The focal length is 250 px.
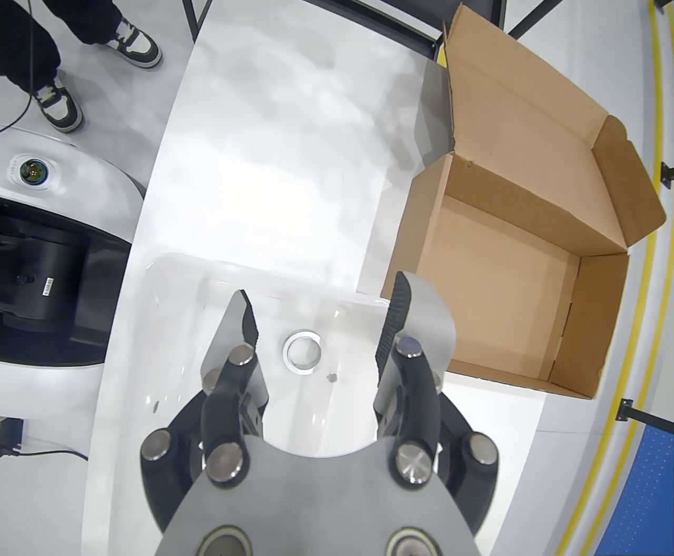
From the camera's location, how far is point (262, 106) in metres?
0.266

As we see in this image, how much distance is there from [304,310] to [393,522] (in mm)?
247

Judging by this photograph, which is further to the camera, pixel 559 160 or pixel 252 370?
pixel 559 160

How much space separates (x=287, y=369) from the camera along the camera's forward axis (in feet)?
0.963

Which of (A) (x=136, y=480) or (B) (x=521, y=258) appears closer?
(A) (x=136, y=480)

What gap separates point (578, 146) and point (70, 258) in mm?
1011

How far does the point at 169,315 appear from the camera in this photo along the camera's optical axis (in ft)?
0.860

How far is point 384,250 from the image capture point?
0.310m

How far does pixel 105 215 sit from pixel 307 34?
19.48 inches

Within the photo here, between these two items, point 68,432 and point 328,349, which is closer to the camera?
point 328,349

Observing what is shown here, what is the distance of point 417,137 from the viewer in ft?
1.038

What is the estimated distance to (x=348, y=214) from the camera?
0.297m

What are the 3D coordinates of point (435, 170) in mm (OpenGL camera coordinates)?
(116, 124, -257)

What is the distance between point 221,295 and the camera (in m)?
0.273

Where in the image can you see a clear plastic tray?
[174, 274]

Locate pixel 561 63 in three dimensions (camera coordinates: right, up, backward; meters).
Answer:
(1.310, 1.259, -1.164)

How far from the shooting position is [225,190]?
0.264 metres

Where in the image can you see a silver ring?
(301, 352)

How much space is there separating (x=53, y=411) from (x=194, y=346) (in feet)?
2.346
